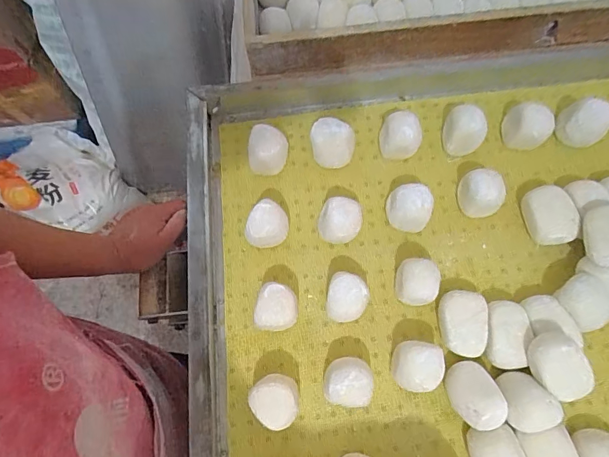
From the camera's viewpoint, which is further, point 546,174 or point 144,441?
point 546,174

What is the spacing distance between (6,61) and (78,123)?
28.2cm

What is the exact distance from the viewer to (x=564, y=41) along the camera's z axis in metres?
0.67

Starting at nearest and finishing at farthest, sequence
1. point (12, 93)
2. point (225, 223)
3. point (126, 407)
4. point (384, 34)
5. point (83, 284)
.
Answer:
point (126, 407)
point (225, 223)
point (384, 34)
point (12, 93)
point (83, 284)

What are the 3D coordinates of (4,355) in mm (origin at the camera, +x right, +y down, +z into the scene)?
(-174, 74, 232)

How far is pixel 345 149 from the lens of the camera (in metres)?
0.54

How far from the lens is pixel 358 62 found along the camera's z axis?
66.3 cm

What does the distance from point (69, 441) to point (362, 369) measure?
280mm

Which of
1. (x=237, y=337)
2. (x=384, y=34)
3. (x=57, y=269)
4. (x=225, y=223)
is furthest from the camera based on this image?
(x=384, y=34)

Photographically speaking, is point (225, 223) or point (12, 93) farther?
point (12, 93)

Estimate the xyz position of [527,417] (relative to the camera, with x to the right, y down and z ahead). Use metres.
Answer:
(0.234, 0.199, 0.420)

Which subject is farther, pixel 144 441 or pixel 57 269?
pixel 57 269

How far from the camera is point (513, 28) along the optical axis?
0.63 m

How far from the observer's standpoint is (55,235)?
0.43m

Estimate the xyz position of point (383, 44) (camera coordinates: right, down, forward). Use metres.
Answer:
(0.125, -0.293, 0.635)

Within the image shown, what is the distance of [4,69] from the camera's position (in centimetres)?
105.8

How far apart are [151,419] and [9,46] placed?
1.07 metres

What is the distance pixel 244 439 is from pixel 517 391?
31.1 cm

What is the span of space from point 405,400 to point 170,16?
40.38 inches

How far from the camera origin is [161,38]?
1.06 m

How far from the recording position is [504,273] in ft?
1.69

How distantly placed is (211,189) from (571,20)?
616 mm

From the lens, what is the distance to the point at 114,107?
121.8 centimetres
